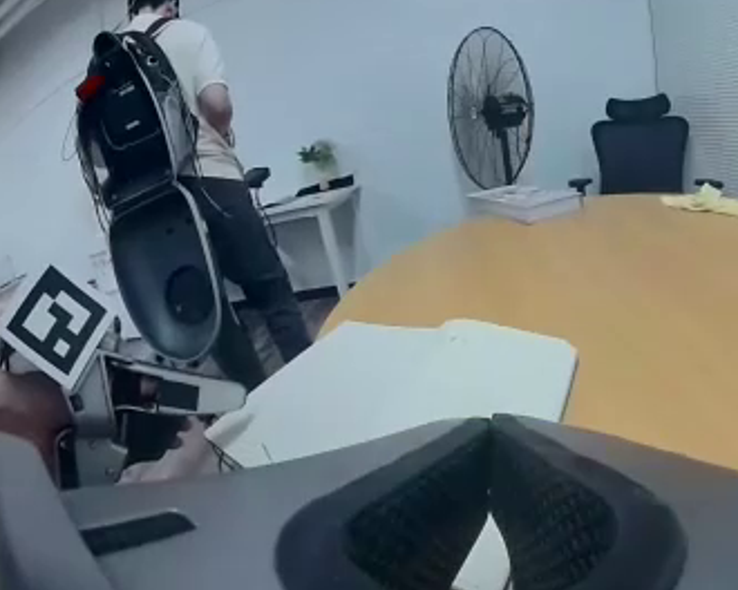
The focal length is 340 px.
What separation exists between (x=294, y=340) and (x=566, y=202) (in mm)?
1068

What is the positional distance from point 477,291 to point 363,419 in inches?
9.28

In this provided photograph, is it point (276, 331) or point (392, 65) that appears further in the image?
point (392, 65)

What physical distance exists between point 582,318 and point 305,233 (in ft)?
7.103

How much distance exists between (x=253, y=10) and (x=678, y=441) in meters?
2.645

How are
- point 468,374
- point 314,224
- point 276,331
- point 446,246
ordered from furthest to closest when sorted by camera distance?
point 314,224, point 276,331, point 446,246, point 468,374

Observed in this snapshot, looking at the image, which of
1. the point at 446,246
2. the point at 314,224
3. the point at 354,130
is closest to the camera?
the point at 446,246

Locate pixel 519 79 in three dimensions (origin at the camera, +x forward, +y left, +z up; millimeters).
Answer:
(1222, -619, 980)

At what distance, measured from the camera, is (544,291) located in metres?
0.377

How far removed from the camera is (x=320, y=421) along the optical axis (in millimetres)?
287

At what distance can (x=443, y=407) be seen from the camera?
25.1cm

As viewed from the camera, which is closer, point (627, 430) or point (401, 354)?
point (627, 430)

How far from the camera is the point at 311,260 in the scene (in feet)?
7.868

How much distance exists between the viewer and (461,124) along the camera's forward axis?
1445 mm

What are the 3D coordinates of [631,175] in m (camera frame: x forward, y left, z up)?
(1.224, -1.242, 0.576)

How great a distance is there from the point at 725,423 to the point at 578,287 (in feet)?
0.803

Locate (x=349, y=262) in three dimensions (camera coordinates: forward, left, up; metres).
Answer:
(2.366, 0.131, 0.217)

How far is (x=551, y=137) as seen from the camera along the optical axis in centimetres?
162.8

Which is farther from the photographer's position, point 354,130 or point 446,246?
point 354,130

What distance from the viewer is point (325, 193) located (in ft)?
6.553

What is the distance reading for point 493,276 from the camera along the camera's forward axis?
1.498ft

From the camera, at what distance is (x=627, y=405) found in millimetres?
195

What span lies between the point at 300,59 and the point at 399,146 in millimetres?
822
